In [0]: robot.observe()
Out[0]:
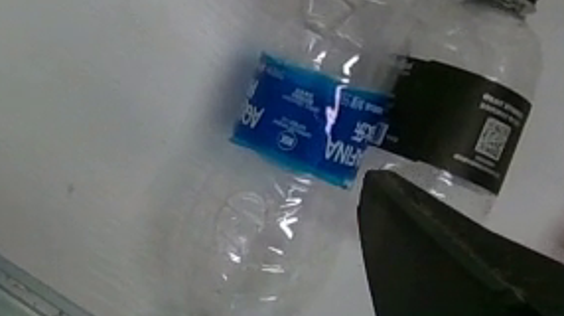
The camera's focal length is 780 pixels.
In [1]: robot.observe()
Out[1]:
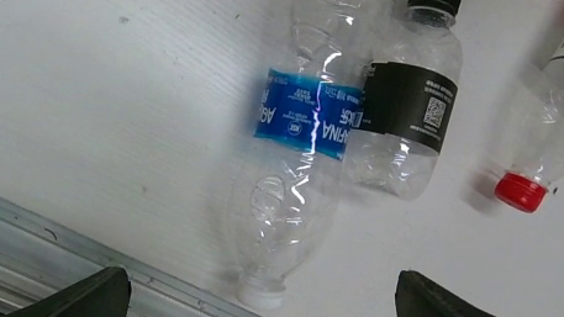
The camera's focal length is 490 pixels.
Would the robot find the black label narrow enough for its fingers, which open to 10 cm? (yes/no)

Yes

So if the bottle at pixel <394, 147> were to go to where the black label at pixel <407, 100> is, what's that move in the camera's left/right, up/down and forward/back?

0.6 cm to the right; 2.7 cm up; 0.7 cm back

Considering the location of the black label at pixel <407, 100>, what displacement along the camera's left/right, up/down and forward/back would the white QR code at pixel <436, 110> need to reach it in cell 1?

1.8 cm to the left; 0.5 cm up; 0.4 cm back

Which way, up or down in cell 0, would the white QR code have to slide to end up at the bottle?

Up

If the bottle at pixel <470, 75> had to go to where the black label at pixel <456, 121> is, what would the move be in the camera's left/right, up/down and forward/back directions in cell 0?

0.6 cm to the left; 1.9 cm down; 0.1 cm back

